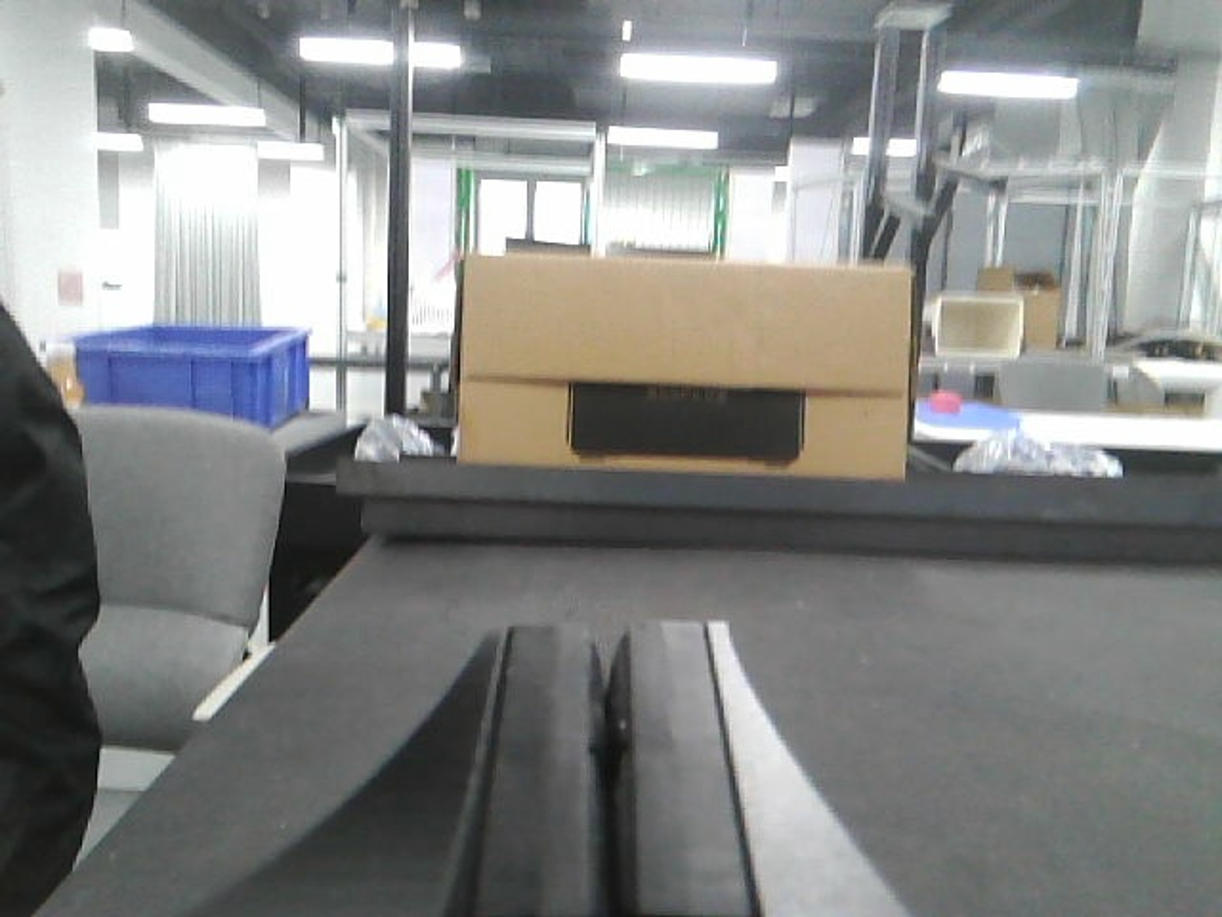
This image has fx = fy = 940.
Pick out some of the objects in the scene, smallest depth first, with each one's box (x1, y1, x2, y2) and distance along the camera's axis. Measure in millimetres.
cardboard box: [460, 256, 911, 478], 954 mm
gray chair: [76, 405, 284, 852], 1148 mm
blue plastic crate: [74, 325, 309, 428], 1548 mm

